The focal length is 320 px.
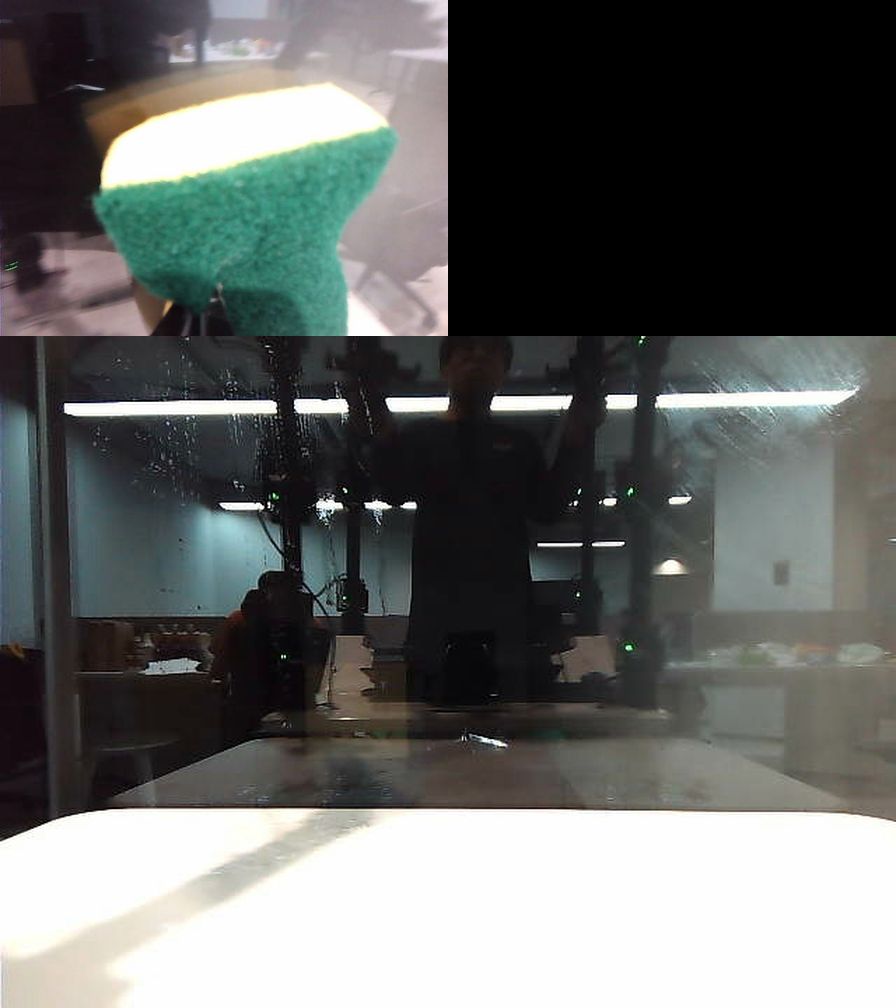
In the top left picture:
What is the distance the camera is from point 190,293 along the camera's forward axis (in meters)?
0.093
